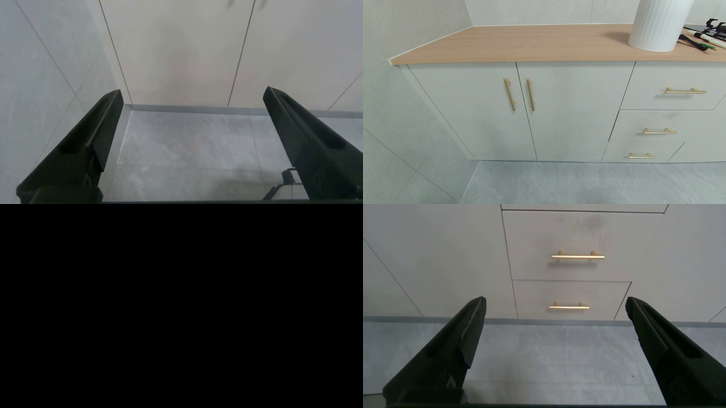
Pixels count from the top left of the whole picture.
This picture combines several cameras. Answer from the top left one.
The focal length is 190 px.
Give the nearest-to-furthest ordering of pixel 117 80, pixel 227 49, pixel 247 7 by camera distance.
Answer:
pixel 247 7, pixel 227 49, pixel 117 80

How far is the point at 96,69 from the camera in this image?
0.535 m

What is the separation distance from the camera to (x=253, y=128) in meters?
0.832

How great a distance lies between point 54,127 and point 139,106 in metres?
0.474

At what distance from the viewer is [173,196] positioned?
650 millimetres

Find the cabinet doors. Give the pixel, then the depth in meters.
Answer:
(180, 48), 0.571 meters

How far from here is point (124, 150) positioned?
74.4 cm

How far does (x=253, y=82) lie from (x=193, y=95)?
220 mm

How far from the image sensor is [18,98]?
0.307 meters

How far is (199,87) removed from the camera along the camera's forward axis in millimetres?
694

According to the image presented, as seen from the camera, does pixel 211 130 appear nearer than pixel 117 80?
No

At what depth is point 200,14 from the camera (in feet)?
1.625

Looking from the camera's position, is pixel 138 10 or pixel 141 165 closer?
pixel 138 10

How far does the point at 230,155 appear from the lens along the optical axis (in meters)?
0.752

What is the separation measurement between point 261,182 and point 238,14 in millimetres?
561

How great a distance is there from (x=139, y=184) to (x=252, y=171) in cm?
41.6

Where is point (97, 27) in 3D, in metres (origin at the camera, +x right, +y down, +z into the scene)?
(-0.230, -0.204, 0.521)

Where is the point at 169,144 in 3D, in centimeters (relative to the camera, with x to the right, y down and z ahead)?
(-4.8, 17.3, 77.4)
